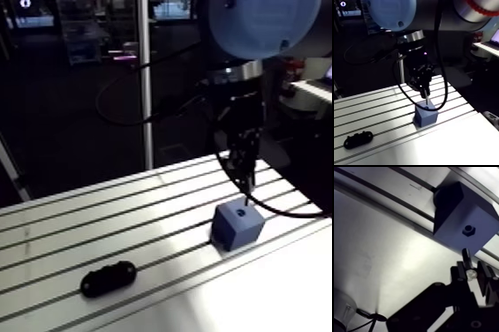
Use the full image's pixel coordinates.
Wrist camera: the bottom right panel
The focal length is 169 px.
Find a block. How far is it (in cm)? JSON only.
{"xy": [478, 212], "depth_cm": 21.6}
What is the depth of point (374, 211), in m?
0.28
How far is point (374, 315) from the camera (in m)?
0.52
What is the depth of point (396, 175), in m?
0.25
